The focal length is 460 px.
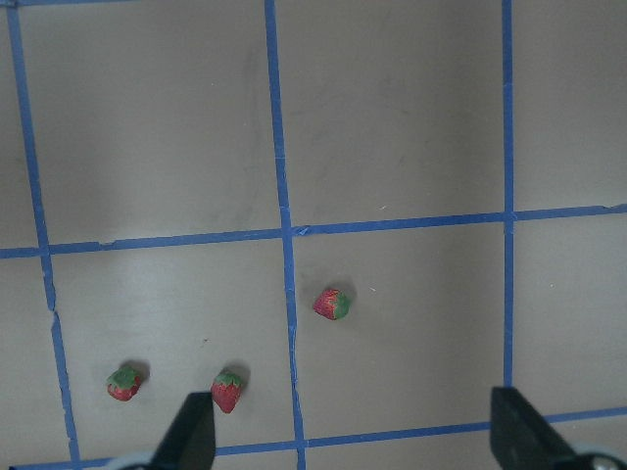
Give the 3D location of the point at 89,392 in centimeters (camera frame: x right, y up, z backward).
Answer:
(-23.2, -16.0, -46.6)

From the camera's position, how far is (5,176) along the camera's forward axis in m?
0.432

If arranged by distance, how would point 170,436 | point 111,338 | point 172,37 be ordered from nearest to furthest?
point 170,436 → point 172,37 → point 111,338

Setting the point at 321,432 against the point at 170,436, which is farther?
the point at 321,432

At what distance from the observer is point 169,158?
44.0 cm

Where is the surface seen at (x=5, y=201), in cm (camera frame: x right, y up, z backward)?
(-29.8, 3.4, -43.5)

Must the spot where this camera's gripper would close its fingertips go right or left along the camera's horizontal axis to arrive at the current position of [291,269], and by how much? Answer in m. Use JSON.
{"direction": "left", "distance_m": 0.036}

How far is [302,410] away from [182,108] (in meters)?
0.333

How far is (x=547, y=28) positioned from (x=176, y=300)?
455mm

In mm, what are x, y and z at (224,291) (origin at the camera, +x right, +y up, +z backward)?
(-91, -56, -462)

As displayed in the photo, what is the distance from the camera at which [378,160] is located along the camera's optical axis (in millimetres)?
453

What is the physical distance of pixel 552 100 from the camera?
1.492ft

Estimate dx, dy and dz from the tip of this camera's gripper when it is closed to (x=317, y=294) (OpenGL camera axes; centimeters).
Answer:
(-0.9, -0.2, -30.9)

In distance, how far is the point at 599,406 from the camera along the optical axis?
1.661 ft

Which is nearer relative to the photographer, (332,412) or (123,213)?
(123,213)

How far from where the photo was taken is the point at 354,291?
1.544 feet

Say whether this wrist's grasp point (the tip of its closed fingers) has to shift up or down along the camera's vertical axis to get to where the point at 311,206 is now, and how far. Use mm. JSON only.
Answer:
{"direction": "up", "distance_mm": 88}

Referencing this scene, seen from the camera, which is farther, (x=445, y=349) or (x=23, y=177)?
(x=445, y=349)

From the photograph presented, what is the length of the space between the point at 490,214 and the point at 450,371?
0.567 ft

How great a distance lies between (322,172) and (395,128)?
84 millimetres

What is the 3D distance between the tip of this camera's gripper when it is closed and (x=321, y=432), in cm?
36.3

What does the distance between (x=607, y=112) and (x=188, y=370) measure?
50.5 centimetres

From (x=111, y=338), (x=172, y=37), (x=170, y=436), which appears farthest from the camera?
(x=111, y=338)

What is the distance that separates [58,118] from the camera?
428mm

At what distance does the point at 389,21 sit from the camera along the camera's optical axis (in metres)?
0.434

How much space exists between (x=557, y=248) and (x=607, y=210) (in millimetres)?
65

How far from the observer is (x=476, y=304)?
481 millimetres
